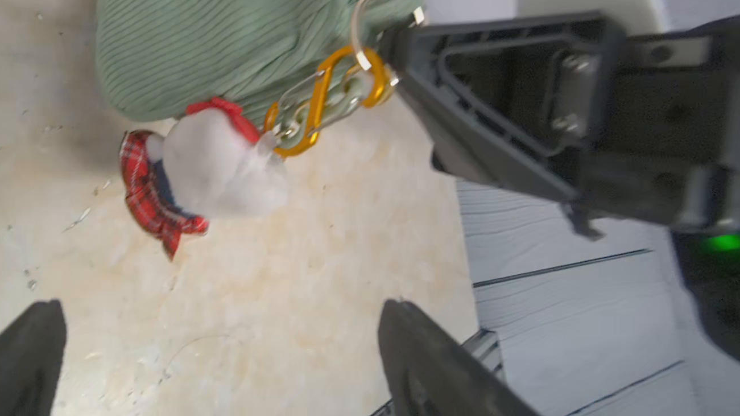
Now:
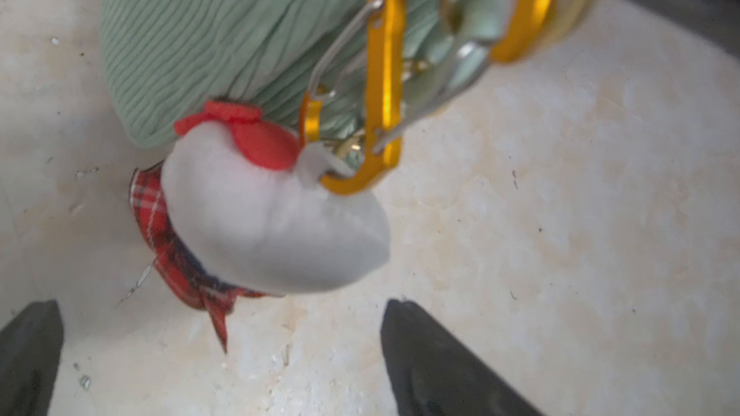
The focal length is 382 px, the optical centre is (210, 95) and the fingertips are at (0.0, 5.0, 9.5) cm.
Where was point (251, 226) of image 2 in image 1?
[230, 170]
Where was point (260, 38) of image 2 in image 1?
[256, 70]
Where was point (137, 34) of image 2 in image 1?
[148, 41]
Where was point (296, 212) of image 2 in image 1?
[252, 167]
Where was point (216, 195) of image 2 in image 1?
[218, 149]
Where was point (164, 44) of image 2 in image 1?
[173, 54]
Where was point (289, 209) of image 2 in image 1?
[250, 164]
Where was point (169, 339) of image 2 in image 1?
[96, 262]
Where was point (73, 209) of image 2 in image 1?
[39, 153]
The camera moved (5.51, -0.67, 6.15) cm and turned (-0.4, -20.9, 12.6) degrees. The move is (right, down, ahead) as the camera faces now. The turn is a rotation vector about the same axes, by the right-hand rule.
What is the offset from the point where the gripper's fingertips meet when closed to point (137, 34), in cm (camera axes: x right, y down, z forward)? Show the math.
In image 1: (148, 41)
Lens distortion: small
With the camera's turn undone = (148, 41) rotated by (0.4, 20.9, -12.6) degrees = (277, 38)
Parallax in x = 277 - 137 = 140 px
Pixels from centre = 277 - 210 = 67 px
Depth = (focal length * move right - pixels from centre * move ahead) / parallax = (382 * 5.51 - 67 * 6.15) / 140 = (2104.82 - 412.05) / 140 = 1692.77 / 140 = 12.1 cm
Right of the camera = (x - centre x) * depth / focal length = (137 - 210) * 12.1 / 382 = -2.3 cm
Down from the camera = (y - centre y) * depth / focal length = (34 - 95) * 12.1 / 382 = -1.9 cm
From the fingertips = (right, down, depth) - fingertips = (-2.3, -1.9, 12.1) - (0.0, 5.0, 9.5) = (-2.3, -6.9, 2.6) cm
Between the fingers? no
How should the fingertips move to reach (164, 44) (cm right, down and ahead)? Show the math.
In image 1: (173, 54)
Lens distortion: small
With the camera's turn undone = (173, 54) rotated by (0.4, 20.9, -12.6) degrees = (305, 44)
Parallax in x = 305 - 164 = 141 px
Pixels from centre = 305 - 210 = 95 px
Depth = (focal length * move right - pixels from centre * move ahead) / parallax = (382 * 5.51 - 95 * 6.15) / 141 = (2104.82 - 584.25) / 141 = 1520.57 / 141 = 10.8 cm
Right of the camera = (x - centre x) * depth / focal length = (164 - 210) * 10.8 / 382 = -1.3 cm
Down from the camera = (y - centre y) * depth / focal length = (44 - 95) * 10.8 / 382 = -1.4 cm
From the fingertips = (right, down, depth) - fingertips = (-1.3, -1.4, 10.8) - (0.0, 5.0, 9.5) = (-1.3, -6.4, 1.3) cm
Between the fingers? no
